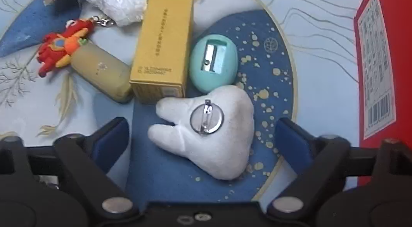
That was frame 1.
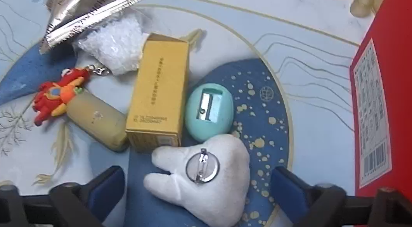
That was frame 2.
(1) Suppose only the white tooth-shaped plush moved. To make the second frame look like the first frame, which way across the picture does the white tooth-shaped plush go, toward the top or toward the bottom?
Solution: toward the top
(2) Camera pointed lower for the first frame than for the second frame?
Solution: yes
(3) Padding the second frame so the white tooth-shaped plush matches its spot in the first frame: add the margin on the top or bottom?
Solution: bottom
